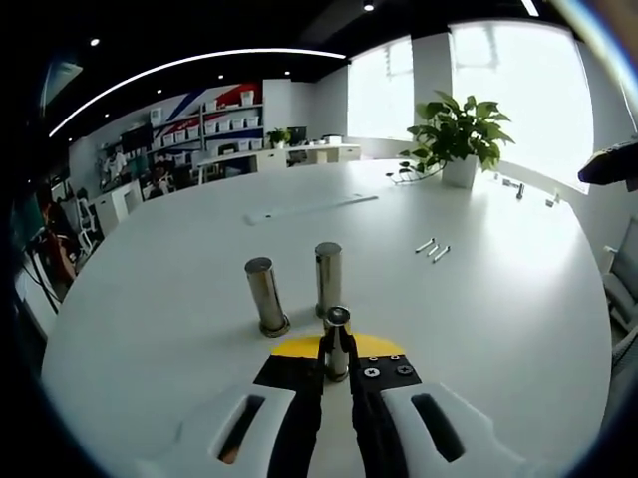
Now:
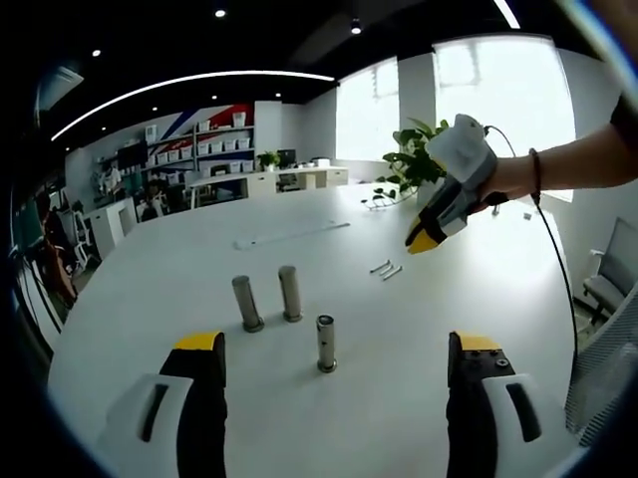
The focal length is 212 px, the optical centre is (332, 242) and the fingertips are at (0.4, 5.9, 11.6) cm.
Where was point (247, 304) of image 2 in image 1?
[268, 297]
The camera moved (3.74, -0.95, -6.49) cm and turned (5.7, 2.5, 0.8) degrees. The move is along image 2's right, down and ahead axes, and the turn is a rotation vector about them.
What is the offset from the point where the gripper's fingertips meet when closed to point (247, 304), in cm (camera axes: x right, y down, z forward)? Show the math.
In image 1: (268, 297)
Lens distortion: too large to triangulate
Depth: about 19.9 cm
Right of the camera: about -8.7 cm
Down from the camera: about 6.4 cm
From the fingertips = (right, down, depth) - fingertips = (-8.7, 6.4, 19.9) - (0.4, 5.9, 11.6) = (-9.1, 0.5, 8.3) cm
Between the fingers? no
